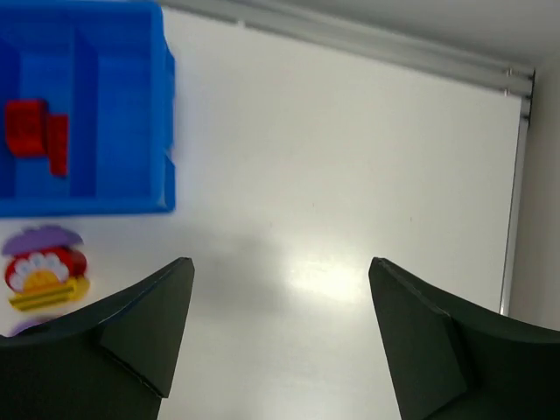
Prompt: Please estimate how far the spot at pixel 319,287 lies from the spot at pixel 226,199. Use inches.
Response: The segment joining the spot at pixel 319,287 and the spot at pixel 226,199 has a length of 5.8 in.

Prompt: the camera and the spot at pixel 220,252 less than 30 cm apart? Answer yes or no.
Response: No

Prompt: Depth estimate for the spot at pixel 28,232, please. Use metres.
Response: Relative to the camera, the spot at pixel 28,232 sits at a depth of 0.339 m.

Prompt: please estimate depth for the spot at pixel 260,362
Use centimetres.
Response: Seen from the camera, the spot at pixel 260,362 lies at a depth of 37.7 cm.

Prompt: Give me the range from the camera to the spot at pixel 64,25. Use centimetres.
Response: Relative to the camera, the spot at pixel 64,25 sits at a depth of 33.8 cm.

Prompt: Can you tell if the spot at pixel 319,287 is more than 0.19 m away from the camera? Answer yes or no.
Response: Yes

